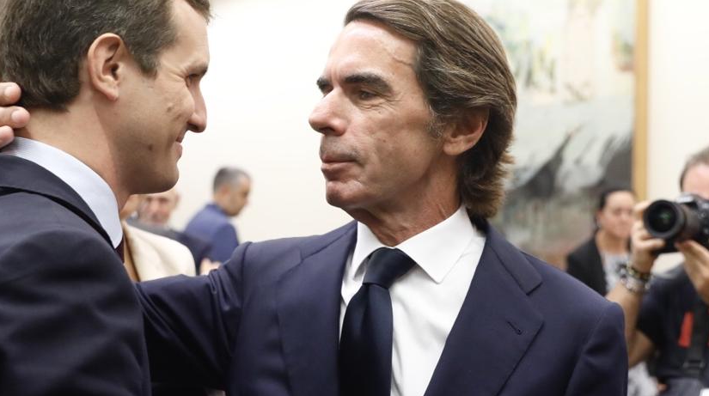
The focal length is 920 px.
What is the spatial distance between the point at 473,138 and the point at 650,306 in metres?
1.30

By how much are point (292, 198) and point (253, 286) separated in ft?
18.4

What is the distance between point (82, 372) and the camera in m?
0.86

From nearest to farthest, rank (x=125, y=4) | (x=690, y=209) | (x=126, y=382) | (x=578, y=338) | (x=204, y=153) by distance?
1. (x=126, y=382)
2. (x=125, y=4)
3. (x=578, y=338)
4. (x=690, y=209)
5. (x=204, y=153)

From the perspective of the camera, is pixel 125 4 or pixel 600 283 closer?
pixel 125 4

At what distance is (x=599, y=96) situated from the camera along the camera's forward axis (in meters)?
5.04

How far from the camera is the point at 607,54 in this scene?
500 cm

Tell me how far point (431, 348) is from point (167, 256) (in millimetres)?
1153

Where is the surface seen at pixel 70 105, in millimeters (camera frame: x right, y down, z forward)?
(-339, -111, 1088)

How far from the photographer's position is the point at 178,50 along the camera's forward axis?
115 centimetres

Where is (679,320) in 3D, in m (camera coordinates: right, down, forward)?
(0.91, 0.35, 2.66)

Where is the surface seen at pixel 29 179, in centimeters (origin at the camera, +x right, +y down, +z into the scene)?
(-36, -2, 101)

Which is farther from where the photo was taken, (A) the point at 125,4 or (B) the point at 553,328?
(B) the point at 553,328

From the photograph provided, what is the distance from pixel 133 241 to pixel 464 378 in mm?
1225

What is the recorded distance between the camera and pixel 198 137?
8.62 m

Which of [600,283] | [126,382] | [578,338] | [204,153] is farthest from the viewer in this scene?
[204,153]

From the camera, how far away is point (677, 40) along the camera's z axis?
15.6 ft

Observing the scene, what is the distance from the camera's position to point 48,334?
86cm

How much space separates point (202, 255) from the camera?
4.35 m

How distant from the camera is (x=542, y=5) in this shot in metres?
5.38

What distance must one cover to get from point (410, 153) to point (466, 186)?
6.5 inches

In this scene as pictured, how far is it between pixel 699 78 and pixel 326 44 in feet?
9.86

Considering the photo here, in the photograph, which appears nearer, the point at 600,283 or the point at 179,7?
the point at 179,7
